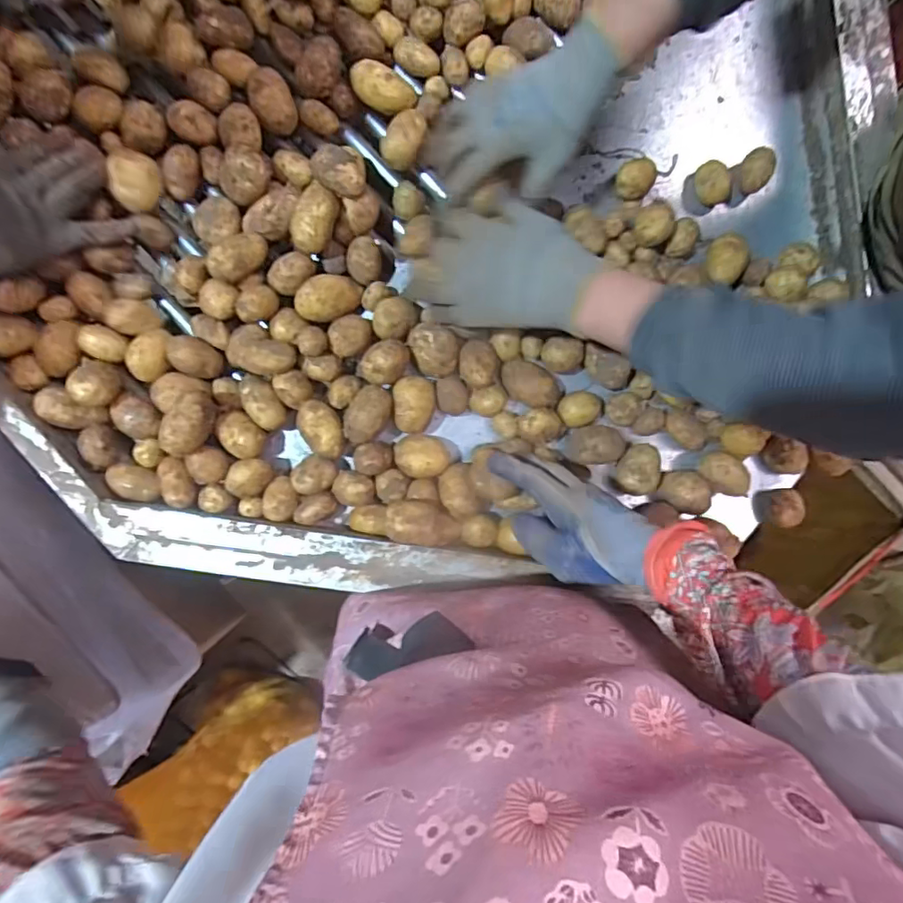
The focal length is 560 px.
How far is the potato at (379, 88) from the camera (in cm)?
54.0
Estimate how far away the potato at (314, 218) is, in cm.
52.5
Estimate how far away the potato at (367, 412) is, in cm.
52.6
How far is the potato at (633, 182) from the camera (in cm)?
56.8
